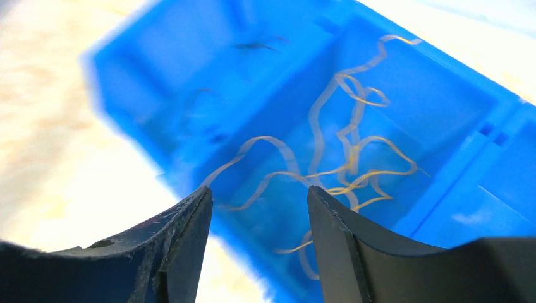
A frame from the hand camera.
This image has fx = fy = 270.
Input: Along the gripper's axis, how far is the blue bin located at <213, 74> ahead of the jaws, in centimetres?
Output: 24.1 cm
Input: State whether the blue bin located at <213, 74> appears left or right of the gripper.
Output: left
